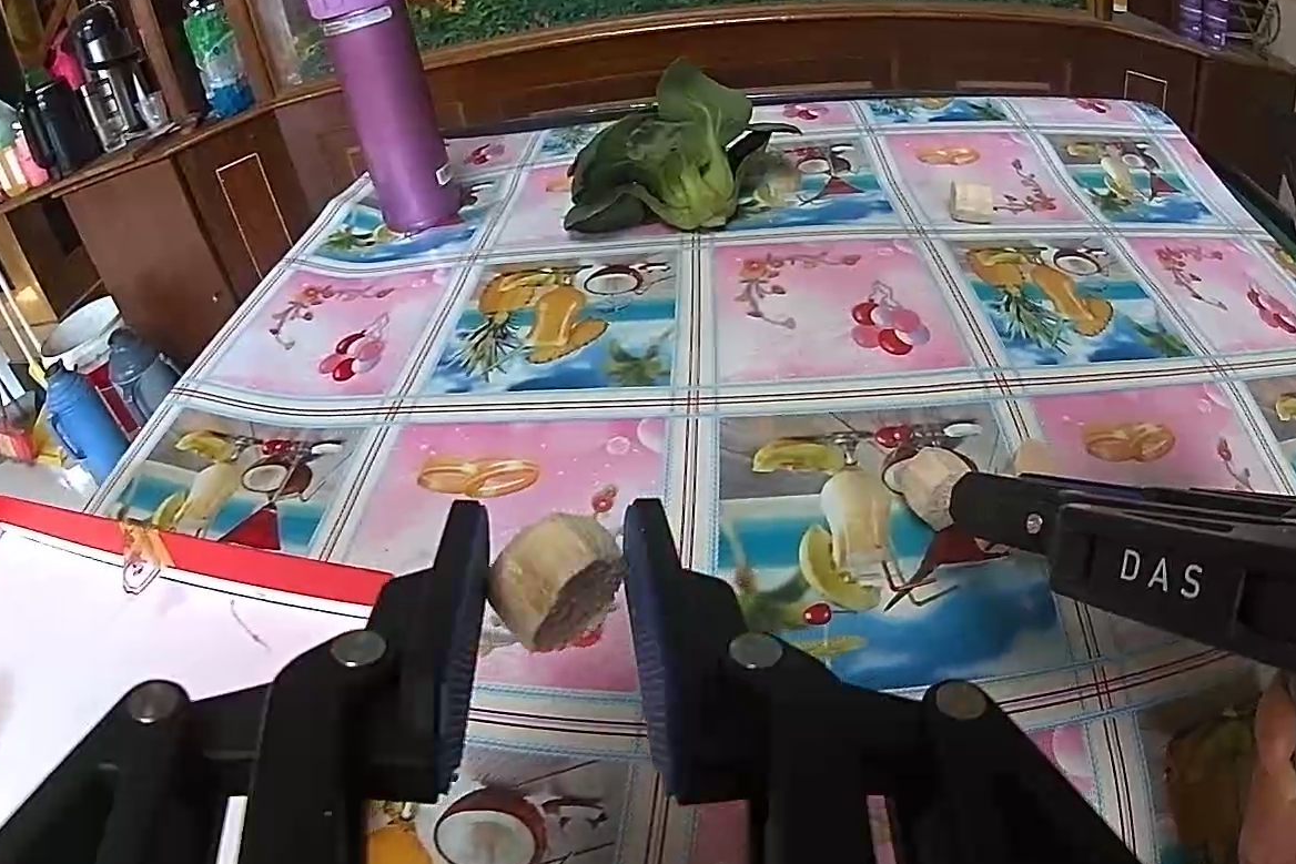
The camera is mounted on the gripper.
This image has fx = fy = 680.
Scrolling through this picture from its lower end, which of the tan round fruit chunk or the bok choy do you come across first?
The tan round fruit chunk.

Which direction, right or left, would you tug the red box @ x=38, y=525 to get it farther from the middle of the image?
Left.

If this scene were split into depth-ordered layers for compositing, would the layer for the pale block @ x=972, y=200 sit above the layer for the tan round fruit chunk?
No.

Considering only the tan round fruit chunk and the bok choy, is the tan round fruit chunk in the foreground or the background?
The foreground.

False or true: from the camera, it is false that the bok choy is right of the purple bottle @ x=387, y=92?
False.

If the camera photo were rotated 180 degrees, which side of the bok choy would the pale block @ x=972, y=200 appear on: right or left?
Left.

